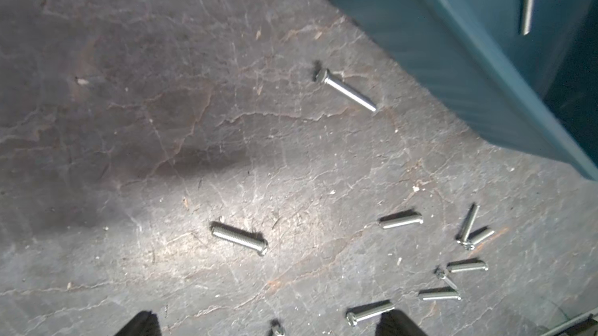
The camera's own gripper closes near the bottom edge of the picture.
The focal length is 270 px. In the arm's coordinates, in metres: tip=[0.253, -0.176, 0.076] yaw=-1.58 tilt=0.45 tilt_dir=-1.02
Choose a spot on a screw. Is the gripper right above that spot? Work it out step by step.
Screw: pixel (323, 77)
Where the gripper would land: (224, 248)
Offset right in the picture ≈ 0.052 m
Offset up in the picture ≈ 0.084 m
Picture right, in the arm's axes = (cos(yaw), sin(yaw)) = (cos(-1.58), sin(-1.58)) = (-0.009, -1.000)
Picture up, in the arm's axes = (-sin(yaw), cos(yaw)) = (1.000, -0.009)
Move = offset right × picture right + offset up × picture up = 0.052 × (-0.009, -1.000) + 0.084 × (1.000, -0.009) = (0.084, -0.053) m
Target = tip + move = (0.253, -0.176) + (0.084, -0.053) = (0.337, -0.229) m
Length of the move = √(0.084² + (-0.053)²) = 0.099 m
Lined up (within 0.02 m)? 0.099 ≥ 0.02, so no
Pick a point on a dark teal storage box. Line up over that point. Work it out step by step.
Dark teal storage box: pixel (546, 92)
Where the gripper would land: (224, 248)
Offset right in the picture ≈ 0.248 m
Offset up in the picture ≈ 0.080 m
Picture right, in the arm's axes = (cos(yaw), sin(yaw)) = (cos(-1.58), sin(-1.58)) = (-0.009, -1.000)
Picture up, in the arm's axes = (-sin(yaw), cos(yaw)) = (1.000, -0.009)
Move = offset right × picture right + offset up × picture up = 0.248 × (-0.009, -1.000) + 0.080 × (1.000, -0.009) = (0.078, -0.249) m
Target = tip + move = (0.253, -0.176) + (0.078, -0.249) = (0.331, -0.425) m
Length of the move = √(0.078² + (-0.249)²) = 0.261 m
Already lined up (within 0.02 m)? 0.261 ≥ 0.02, so no
